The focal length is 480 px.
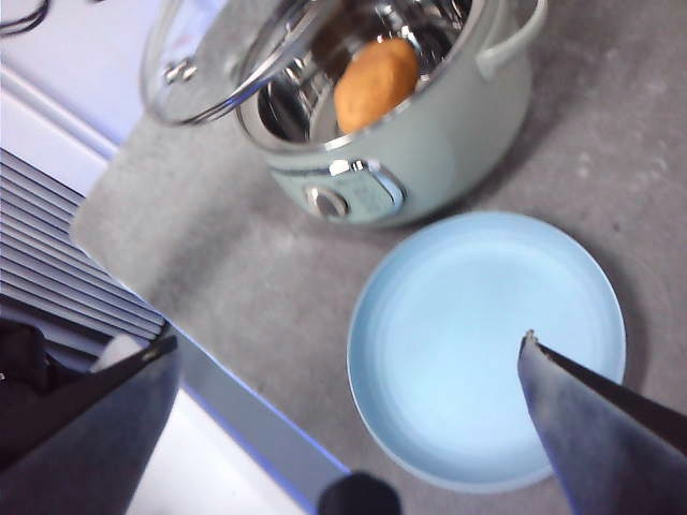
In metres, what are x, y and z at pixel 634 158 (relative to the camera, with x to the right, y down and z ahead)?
(0.215, -0.075, 0.371)

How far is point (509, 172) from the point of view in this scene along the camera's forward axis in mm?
422

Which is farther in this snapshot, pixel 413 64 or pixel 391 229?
pixel 391 229

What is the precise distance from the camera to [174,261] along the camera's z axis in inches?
24.16

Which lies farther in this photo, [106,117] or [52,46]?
[106,117]

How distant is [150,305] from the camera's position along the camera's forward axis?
1.969 feet

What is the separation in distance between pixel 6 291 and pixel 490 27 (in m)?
1.50

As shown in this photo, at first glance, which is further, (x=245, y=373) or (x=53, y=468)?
(x=245, y=373)

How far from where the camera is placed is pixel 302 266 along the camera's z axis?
499 millimetres

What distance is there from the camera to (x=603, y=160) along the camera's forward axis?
38.3 cm

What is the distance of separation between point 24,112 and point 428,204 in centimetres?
130.8

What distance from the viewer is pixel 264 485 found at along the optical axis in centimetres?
41.6

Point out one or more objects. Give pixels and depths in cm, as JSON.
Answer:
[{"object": "orange-brown potato", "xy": [376, 85], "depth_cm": 40.6}, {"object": "plate", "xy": [490, 343], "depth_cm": 36.0}]

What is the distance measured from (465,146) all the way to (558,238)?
0.10m

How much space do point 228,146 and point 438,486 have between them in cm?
50.9

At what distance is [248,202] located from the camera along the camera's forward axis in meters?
0.59

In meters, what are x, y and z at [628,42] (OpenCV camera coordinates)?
(0.238, -0.184, 0.418)

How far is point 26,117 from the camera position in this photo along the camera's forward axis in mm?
1274
